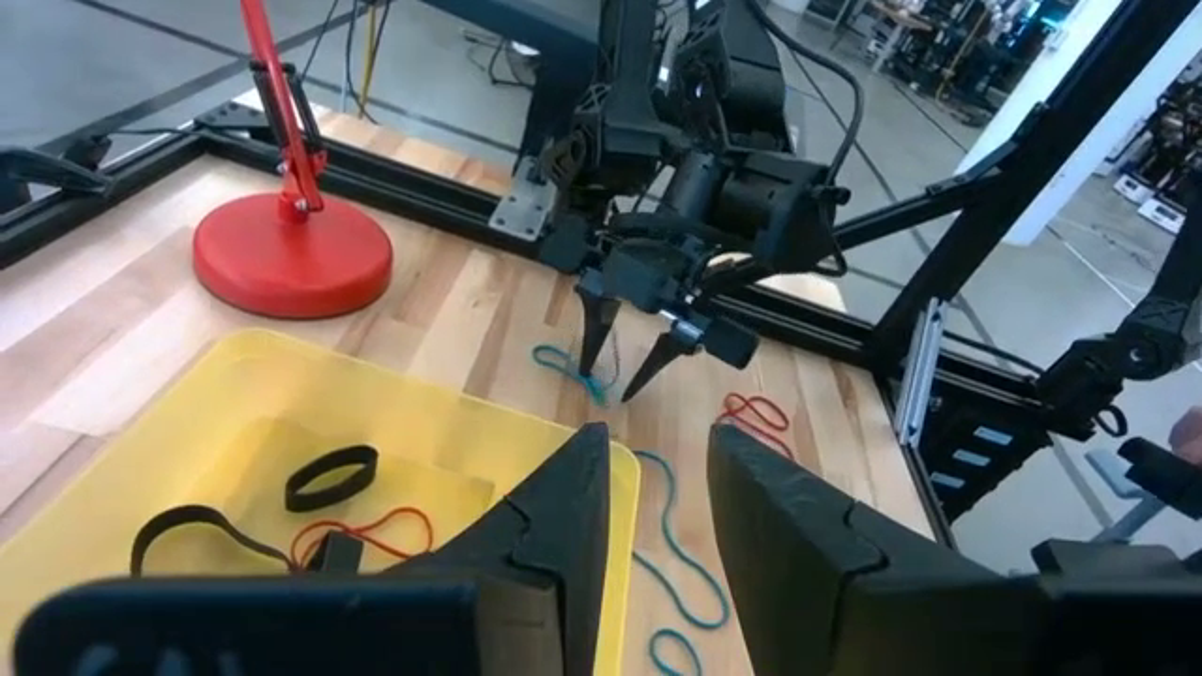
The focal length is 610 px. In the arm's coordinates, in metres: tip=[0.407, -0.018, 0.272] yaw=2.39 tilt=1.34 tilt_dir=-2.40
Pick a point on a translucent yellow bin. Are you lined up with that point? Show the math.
Translucent yellow bin: at (277, 400)
Spot straight below the gripper: below the image
Gap right in the image: about -0.152 m
Gap up in the image: about 0.217 m
Image right, in the arm's axes = (cos(yaw), sin(yaw)) = (cos(2.39), sin(2.39)) = (-0.731, 0.683)
Image up, in the arm's axes = (-sin(yaw), cos(yaw)) = (-0.683, -0.731)
Move = gap right * image right + gap up * image up = -0.152 * (-0.731, 0.683) + 0.217 * (-0.683, -0.731) = (-0.037, -0.262) m
Goal = tip + move = (0.407, -0.018) + (-0.037, -0.262) = (0.370, -0.280) m
Distance to move = sqrt((-0.037)^2 + (-0.262)^2) = 0.265 m
Lined up (within 0.02 m)? 0.265 >= 0.02, so no
